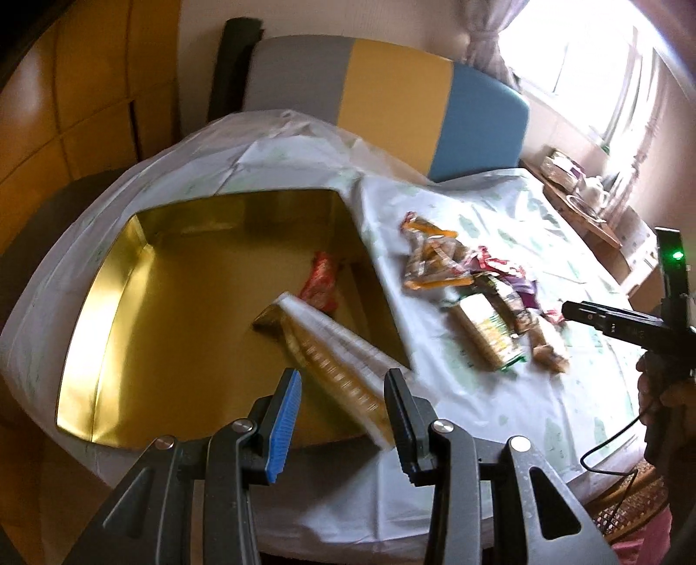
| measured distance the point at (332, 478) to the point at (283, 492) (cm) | 3.8 |
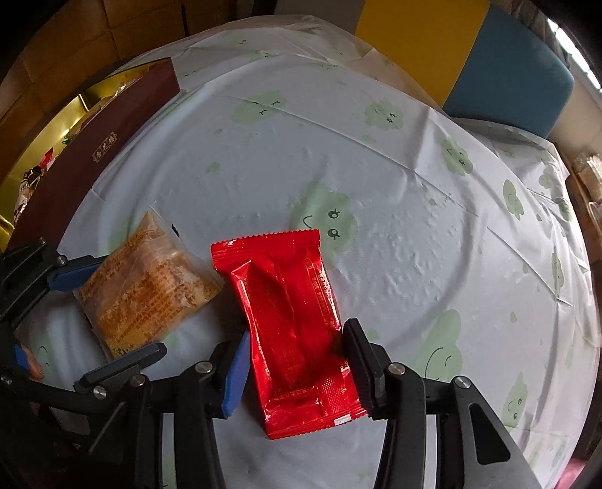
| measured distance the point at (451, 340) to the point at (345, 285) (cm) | 8.8 |
